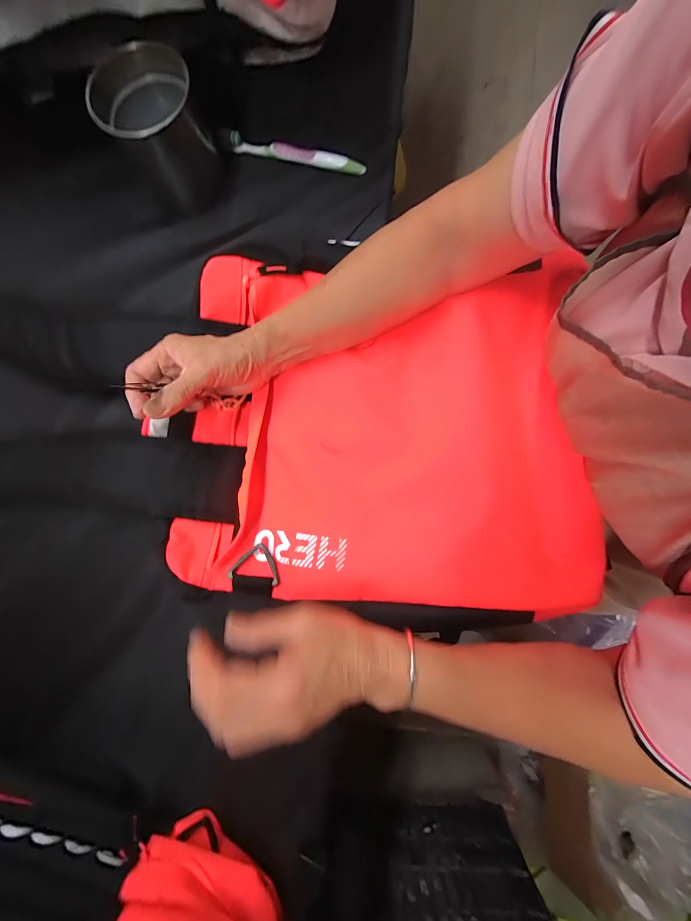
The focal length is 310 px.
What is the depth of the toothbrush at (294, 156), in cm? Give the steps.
Edges: (224, 140), (366, 171)
Real size parallel to the image plane: about 18.1 cm
Size in pixels = sqrt((366 - 224)^2 + (171 - 140)^2) = 145 px
Depth = focal length * real size / size in pixels = 310 * 18.1 / 145 = 38.7 cm
